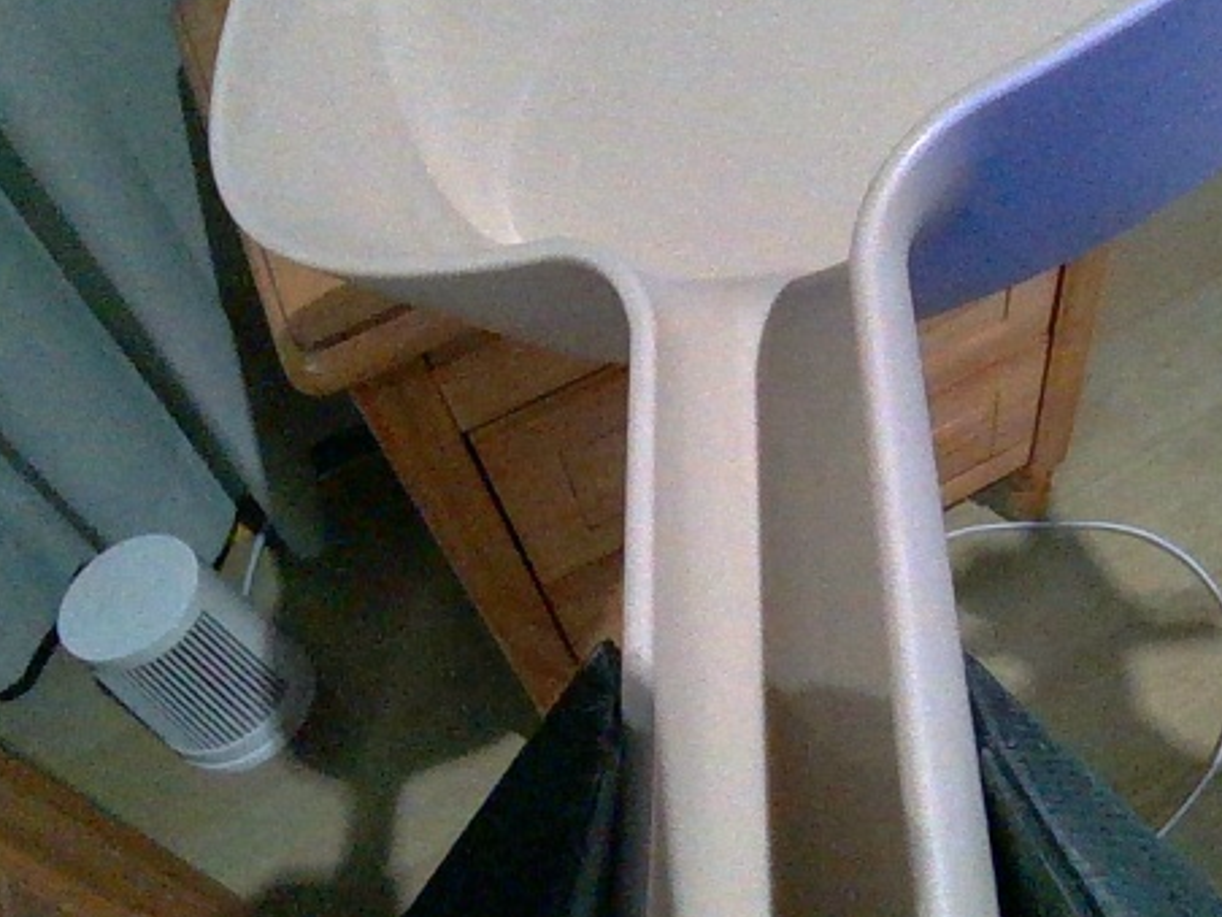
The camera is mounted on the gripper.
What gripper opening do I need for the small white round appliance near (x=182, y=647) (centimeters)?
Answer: ~11.4 cm.
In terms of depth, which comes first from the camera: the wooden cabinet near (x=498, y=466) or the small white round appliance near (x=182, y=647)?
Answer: The wooden cabinet.
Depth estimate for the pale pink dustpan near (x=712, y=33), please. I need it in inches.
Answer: ~8.9 in.
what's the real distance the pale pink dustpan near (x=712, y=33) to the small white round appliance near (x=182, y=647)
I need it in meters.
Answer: ~0.698 m.
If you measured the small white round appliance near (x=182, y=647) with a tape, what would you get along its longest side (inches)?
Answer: ~8.1 in.
